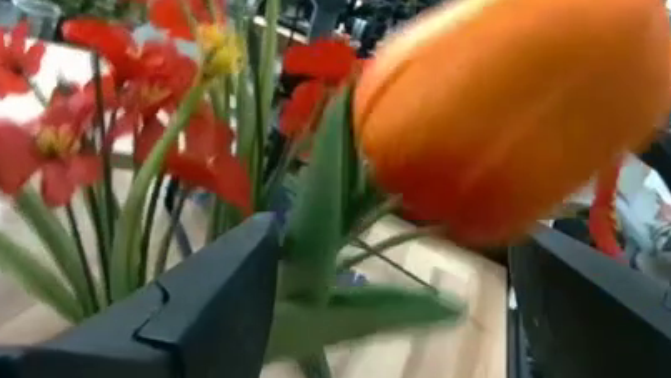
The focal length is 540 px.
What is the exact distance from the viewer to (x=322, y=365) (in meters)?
0.447

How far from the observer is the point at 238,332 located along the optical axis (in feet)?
0.267

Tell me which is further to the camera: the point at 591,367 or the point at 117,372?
the point at 591,367

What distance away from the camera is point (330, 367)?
45.3cm

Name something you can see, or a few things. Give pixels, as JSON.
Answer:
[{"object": "orange tulip", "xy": [516, 97]}]

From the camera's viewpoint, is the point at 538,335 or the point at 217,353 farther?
the point at 538,335

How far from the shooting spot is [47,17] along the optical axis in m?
0.570

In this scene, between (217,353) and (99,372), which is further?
(217,353)

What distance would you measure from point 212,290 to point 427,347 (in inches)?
18.98

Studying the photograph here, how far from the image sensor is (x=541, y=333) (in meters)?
0.092

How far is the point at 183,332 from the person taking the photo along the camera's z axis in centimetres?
6.4

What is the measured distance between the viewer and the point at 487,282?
686 millimetres

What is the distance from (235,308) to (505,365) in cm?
52.2

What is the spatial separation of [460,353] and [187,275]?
49.7 centimetres

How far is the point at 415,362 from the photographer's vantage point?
0.498 metres

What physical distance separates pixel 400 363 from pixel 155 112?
0.421 m

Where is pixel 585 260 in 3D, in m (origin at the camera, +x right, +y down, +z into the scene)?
(0.039, 0.011, 0.084)

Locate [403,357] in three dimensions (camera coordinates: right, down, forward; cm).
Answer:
(6.2, 15.2, 49.9)
